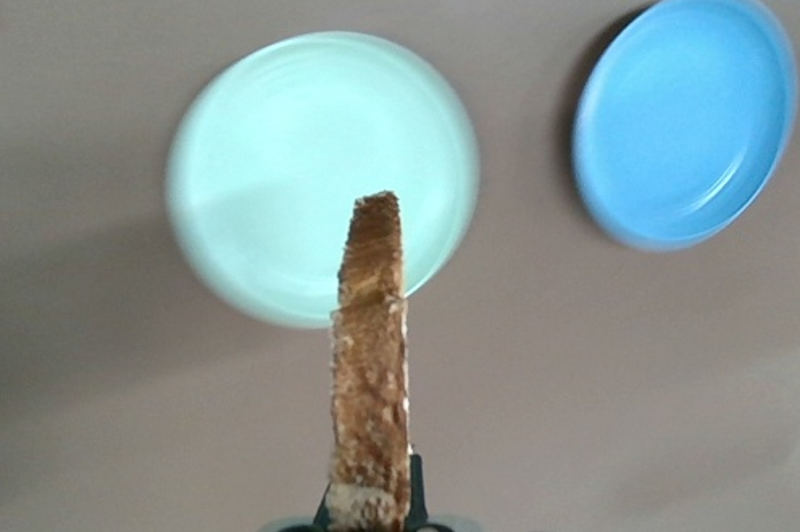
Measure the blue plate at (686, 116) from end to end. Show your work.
Actual size ~ 20.7 cm
Opposite edges: (608, 232), (761, 3)
Size in the image = sqrt((761 - 608)**2 + (232 - 3)**2) = 275 px
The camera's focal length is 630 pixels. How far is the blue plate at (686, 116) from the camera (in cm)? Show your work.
Distance from the camera = focal length * actual size / size in the image = 630 * 20.7 / 275 = 47.4 cm
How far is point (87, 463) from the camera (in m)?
0.46
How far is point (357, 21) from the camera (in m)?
0.42
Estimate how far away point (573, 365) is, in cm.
56.5
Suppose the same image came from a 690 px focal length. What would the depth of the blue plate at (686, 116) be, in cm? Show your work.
Distance from the camera = focal length * actual size / size in the image = 690 * 20.7 / 275 = 51.9 cm
